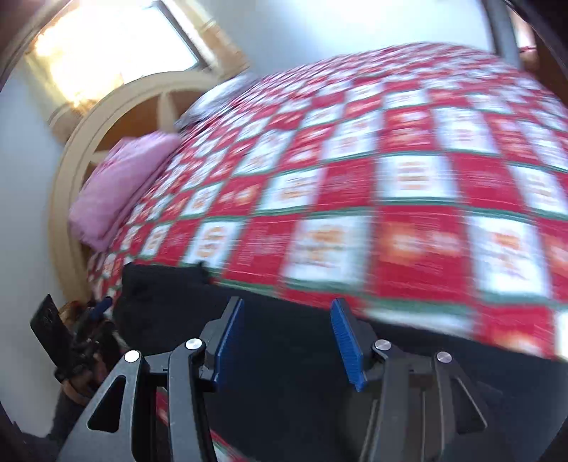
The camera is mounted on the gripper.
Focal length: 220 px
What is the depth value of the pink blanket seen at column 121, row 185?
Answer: Measured from the camera, the pink blanket seen at column 121, row 185 is 0.599 m away.
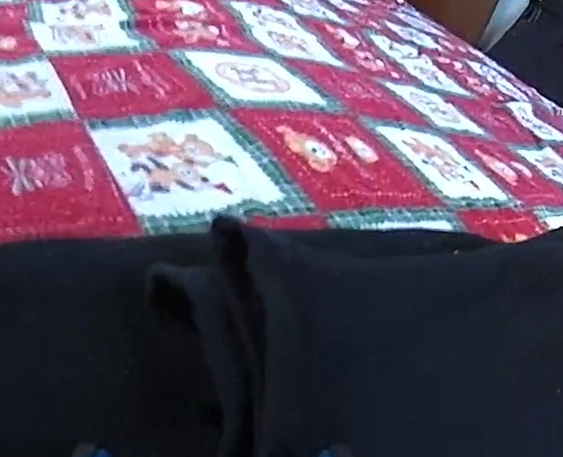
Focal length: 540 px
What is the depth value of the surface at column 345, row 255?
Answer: Measured from the camera, the surface at column 345, row 255 is 0.195 m away.
